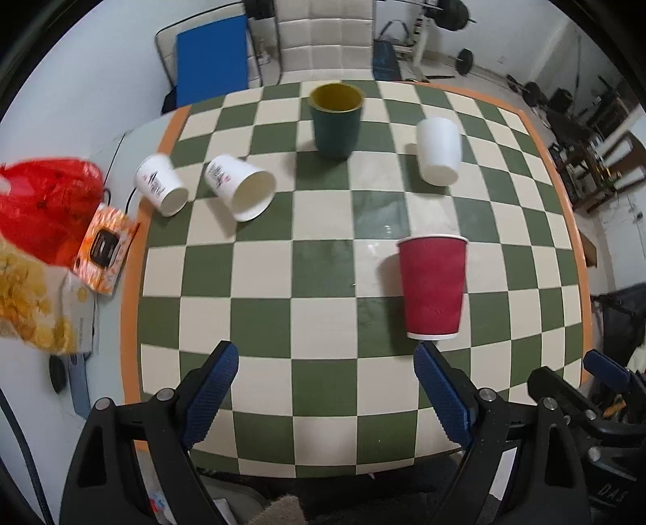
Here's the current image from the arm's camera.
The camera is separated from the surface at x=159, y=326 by 11.8 inches.
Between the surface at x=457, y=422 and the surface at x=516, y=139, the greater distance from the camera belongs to the surface at x=516, y=139.
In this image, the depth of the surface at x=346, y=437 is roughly 10.5 inches.
